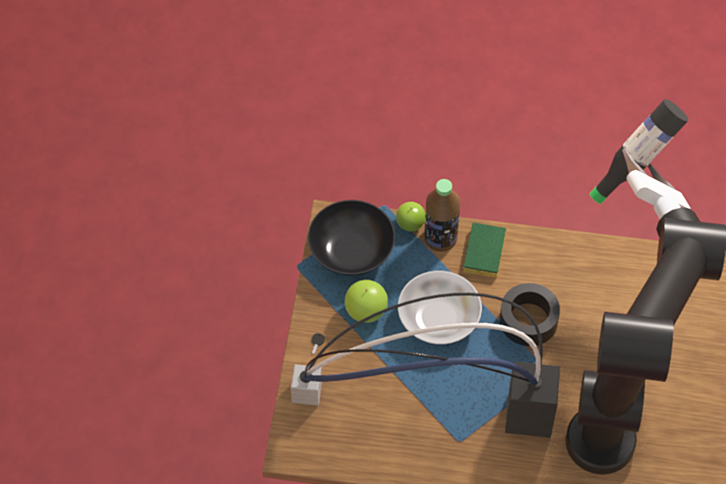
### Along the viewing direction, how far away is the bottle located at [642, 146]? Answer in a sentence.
It's about 3.3m away.

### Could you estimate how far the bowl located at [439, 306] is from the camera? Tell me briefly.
Depth: 3.5m.

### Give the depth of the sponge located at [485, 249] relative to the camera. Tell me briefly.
3.6m, roughly.

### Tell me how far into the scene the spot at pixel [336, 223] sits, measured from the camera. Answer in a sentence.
The spot at pixel [336, 223] sits about 3.6m away.

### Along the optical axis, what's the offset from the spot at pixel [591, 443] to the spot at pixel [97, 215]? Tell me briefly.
1.2m behind.

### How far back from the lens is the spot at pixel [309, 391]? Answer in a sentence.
That's 3.4m.

